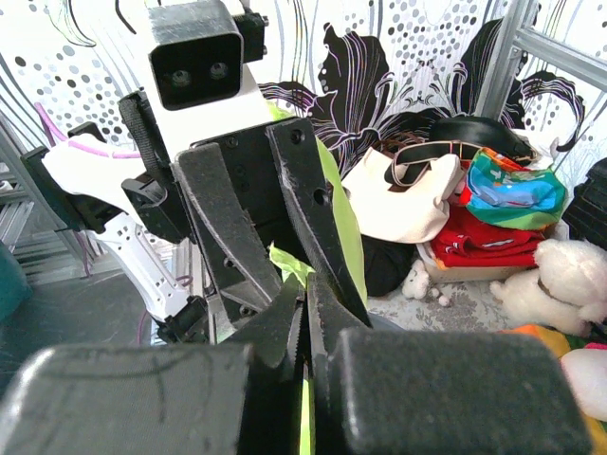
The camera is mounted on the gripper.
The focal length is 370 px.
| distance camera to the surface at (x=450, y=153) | 30.4 in. |
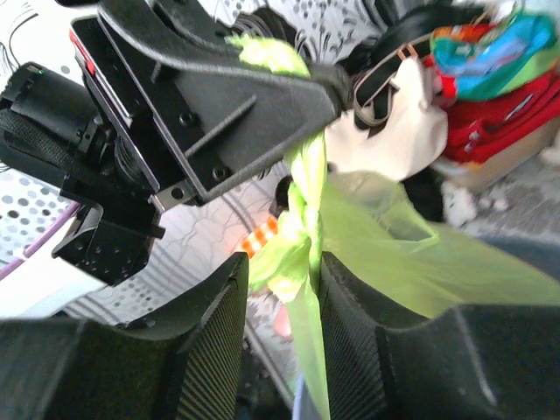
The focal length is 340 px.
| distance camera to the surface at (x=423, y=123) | 21.8 in. |
